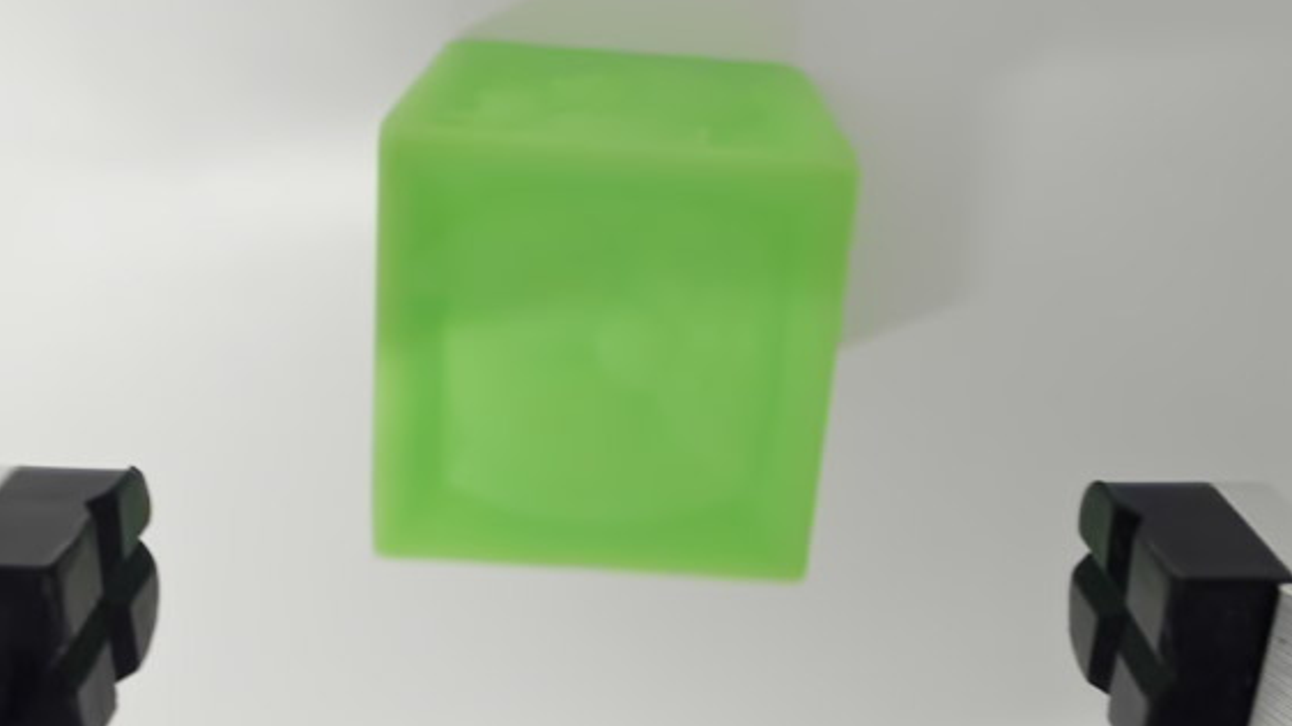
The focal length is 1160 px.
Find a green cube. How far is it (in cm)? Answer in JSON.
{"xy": [617, 228], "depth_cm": 12.5}
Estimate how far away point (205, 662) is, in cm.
20.2
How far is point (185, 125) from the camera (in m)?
0.174
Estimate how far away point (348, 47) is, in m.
0.171
